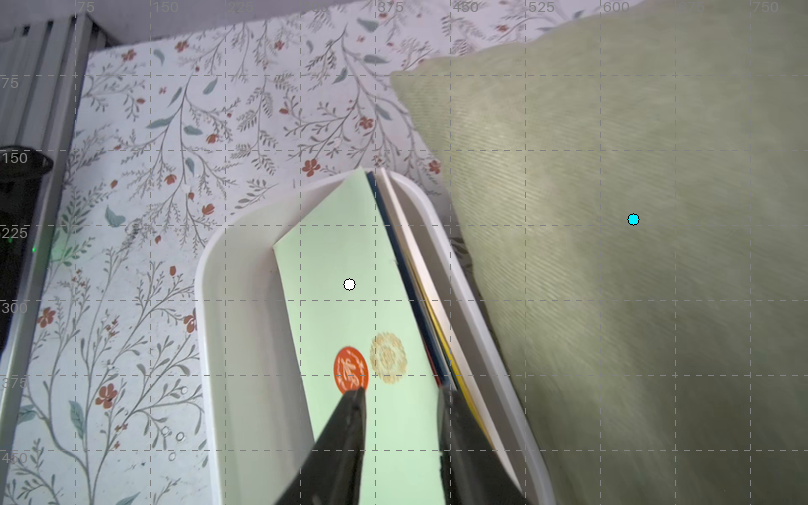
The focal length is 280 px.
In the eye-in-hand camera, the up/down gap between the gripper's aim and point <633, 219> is 1.6 in up.
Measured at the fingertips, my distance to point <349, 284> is 3.9 in.
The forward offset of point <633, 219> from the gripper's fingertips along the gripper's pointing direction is 2.3 in.
